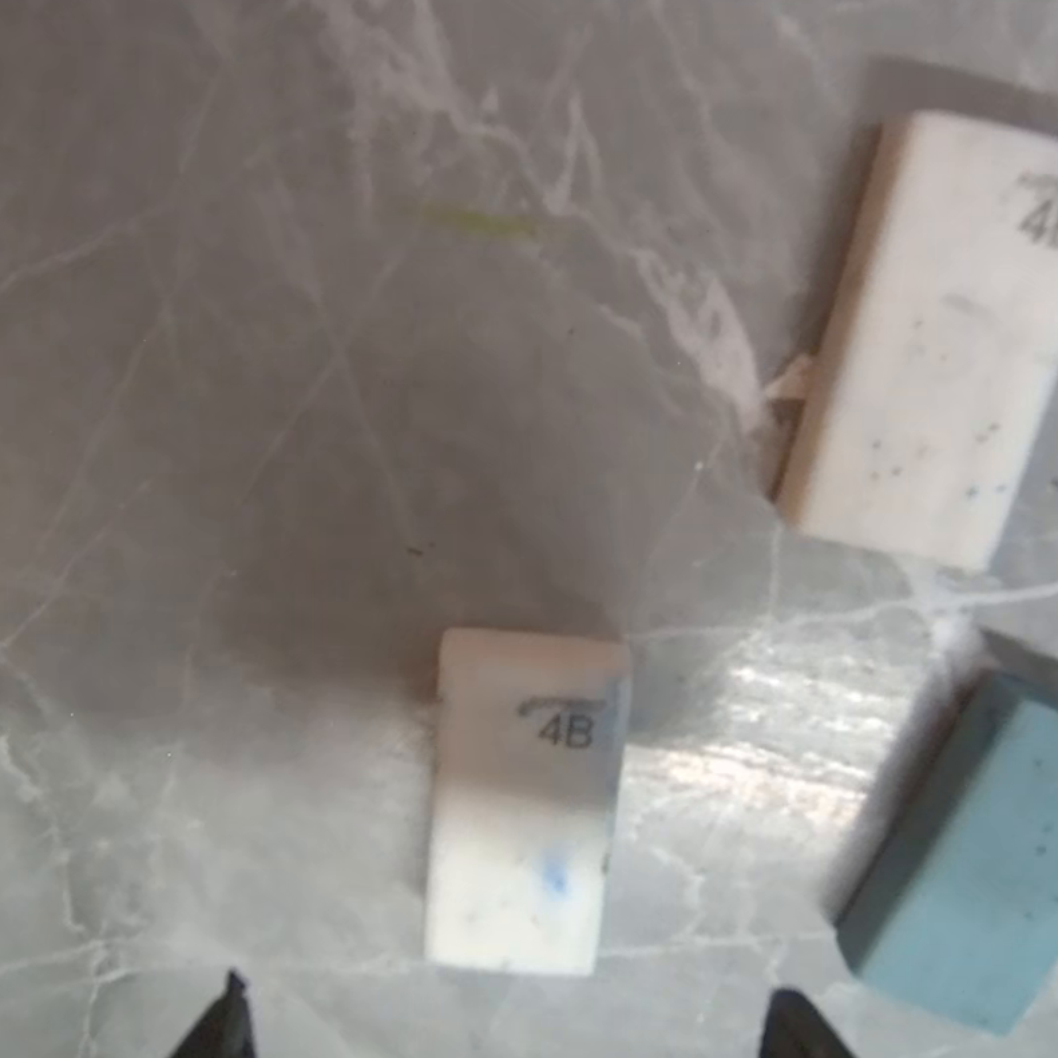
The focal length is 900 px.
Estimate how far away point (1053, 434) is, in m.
0.112
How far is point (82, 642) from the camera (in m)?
0.123
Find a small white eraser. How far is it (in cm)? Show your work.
Position in the image: (527, 803)
Edge pixels: (513, 972), (537, 633)
Size in pixels = √((537 − 513)² + (972 − 633)²) = 340 px
True size ≈ 4.5 cm
Depth = focal length × true size / size in pixels = 900 × 4.5 / 340 = 11.9 cm
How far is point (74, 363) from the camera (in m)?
0.112
